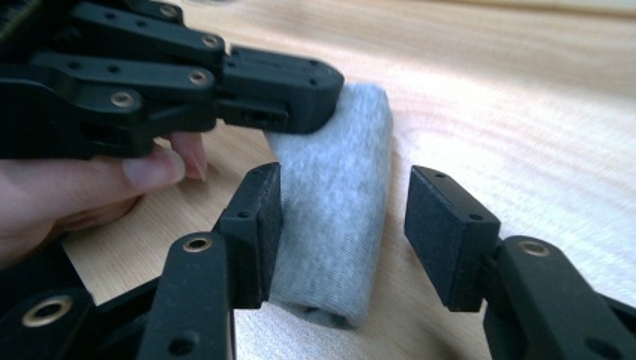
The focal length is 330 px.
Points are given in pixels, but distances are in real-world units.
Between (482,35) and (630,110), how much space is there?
65 mm

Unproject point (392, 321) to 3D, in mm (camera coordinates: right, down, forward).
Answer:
(24, 45, 103)

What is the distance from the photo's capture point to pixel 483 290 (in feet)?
0.223

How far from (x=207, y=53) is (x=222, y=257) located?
0.077 m

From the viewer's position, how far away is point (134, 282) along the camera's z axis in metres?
0.146

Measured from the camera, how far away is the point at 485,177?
116 mm

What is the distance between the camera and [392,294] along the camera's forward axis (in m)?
0.107

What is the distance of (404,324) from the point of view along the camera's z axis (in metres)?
0.101

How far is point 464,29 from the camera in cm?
15.5

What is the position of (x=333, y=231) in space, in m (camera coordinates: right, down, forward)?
(0.004, 0.014, 0.086)

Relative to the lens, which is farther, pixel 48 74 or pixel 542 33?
pixel 542 33

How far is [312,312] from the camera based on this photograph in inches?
4.25

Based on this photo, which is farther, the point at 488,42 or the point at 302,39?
the point at 302,39

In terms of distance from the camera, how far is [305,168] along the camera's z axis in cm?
9.6

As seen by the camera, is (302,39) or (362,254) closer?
(362,254)

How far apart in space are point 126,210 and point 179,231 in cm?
3.7

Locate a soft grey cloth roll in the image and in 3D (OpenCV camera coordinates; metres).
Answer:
(335, 203), at (0.005, 0.006, 0.089)

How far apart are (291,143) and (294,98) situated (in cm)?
1.6
